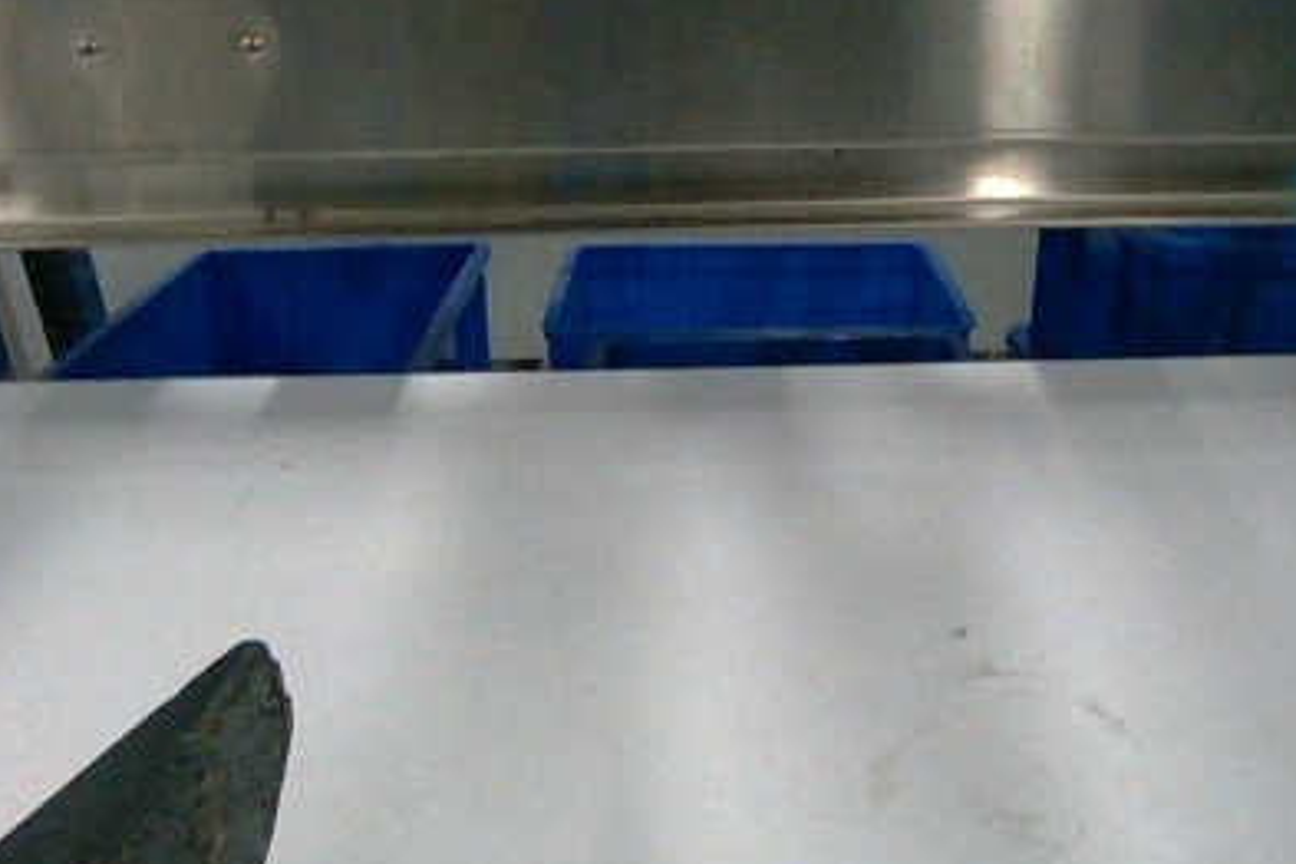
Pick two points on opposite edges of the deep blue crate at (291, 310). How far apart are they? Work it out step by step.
Physical size ≈ 35.4 cm
Edges: (115, 314), (485, 307)
Size in pixels = √((485 − 115)² + (314 − 307)²) = 370 px
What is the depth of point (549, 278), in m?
1.521
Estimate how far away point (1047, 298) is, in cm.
108.2
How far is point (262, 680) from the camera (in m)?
0.095
